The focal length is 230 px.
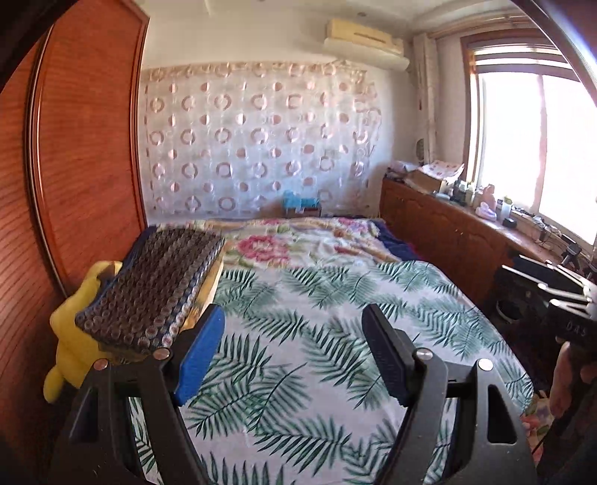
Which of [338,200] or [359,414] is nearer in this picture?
[359,414]

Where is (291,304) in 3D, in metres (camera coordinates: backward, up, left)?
(-0.410, -0.096, 0.001)

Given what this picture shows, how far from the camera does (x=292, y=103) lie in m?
1.718

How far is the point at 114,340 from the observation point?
0.685 ft

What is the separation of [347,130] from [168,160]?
5.483 ft

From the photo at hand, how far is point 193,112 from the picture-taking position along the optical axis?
1.614 meters

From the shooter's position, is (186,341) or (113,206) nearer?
(186,341)

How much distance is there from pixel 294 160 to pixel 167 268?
185.9cm

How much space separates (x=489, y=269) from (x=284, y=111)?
6.531 ft

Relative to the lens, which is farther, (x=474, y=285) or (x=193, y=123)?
(x=193, y=123)

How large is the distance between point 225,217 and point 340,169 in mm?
1182

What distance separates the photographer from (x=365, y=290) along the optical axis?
0.450 metres

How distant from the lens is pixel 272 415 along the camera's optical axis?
223 millimetres

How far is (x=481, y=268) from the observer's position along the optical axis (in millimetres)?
1103

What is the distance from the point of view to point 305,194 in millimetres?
2132

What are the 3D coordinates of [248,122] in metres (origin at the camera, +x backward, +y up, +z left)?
(-1.748, 1.119, 0.378)

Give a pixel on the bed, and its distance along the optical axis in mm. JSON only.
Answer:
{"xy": [317, 336], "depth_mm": 344}

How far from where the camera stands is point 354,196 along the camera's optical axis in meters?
2.191
